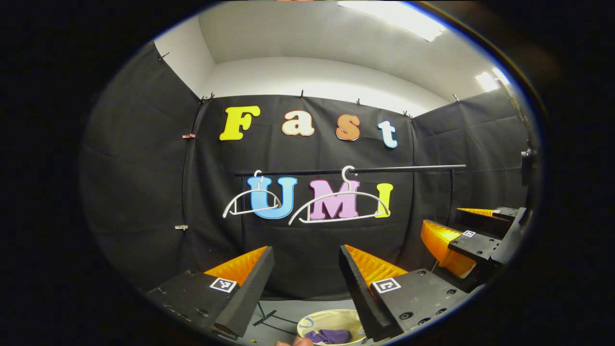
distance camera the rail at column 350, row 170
48.3 centimeters
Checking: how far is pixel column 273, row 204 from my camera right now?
92.8 centimeters
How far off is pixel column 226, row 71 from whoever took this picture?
131.1 centimeters
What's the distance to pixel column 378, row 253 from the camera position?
98.6 centimeters
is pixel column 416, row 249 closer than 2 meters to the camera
yes
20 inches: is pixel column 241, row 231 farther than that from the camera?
yes
